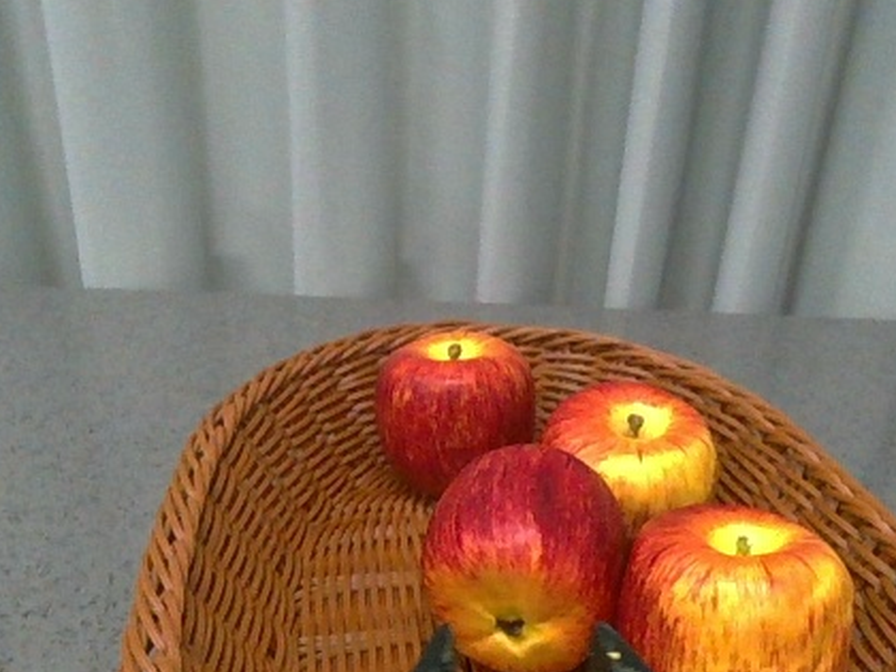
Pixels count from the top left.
grip width for the apples near (523, 551) - 6.3 centimeters
sensor-to-apples near (523, 551) distance - 25.6 centimeters
